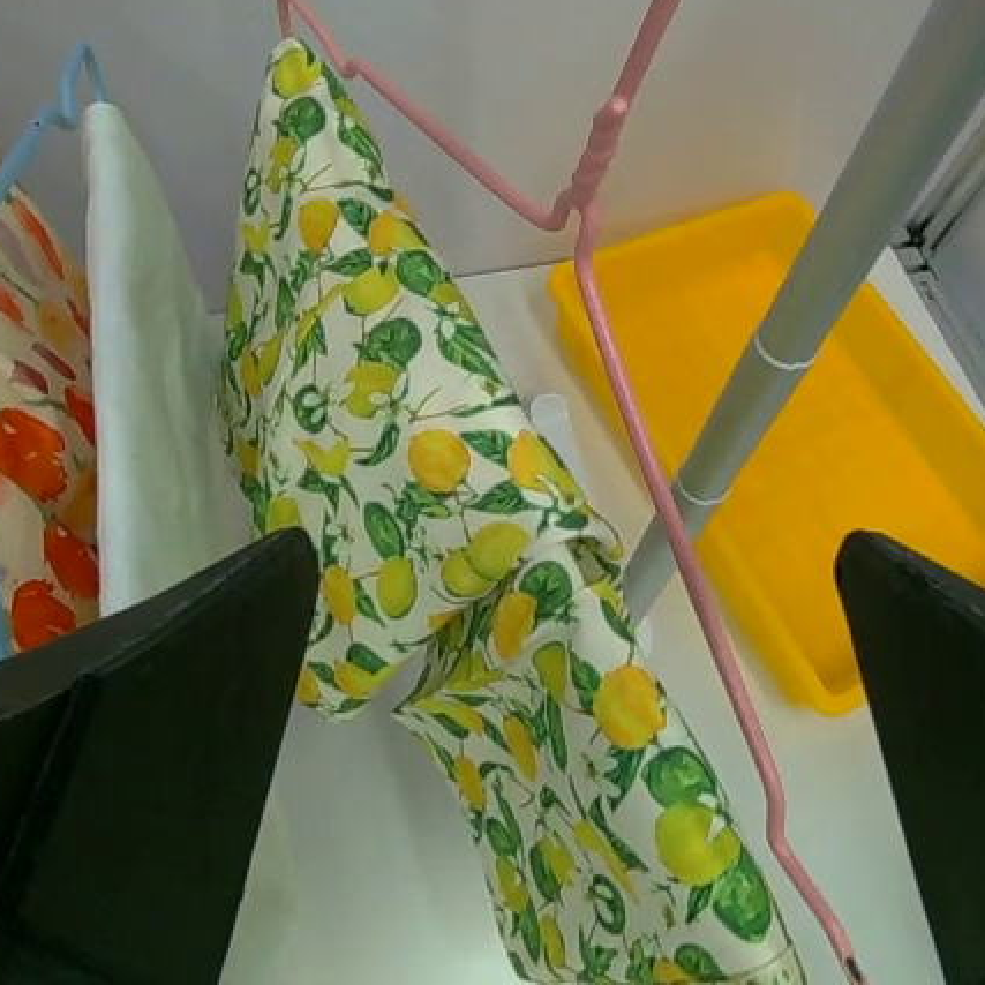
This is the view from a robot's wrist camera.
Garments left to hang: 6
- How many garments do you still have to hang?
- 6 garments
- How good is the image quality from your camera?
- The scene is well lit and clear enough to make out the objects, though the image is a little soft.
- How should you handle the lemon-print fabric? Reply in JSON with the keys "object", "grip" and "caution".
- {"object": "lemon-print fabric", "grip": "pinch a fold of the cloth gently between the fingers", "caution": "avoid snagging the pink hanger or pulling hard enough to stretch the cloth"}
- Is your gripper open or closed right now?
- My gripper is open, with its two dark fingers spread well apart.
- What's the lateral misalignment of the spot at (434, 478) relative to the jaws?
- 4.6 cm to the left
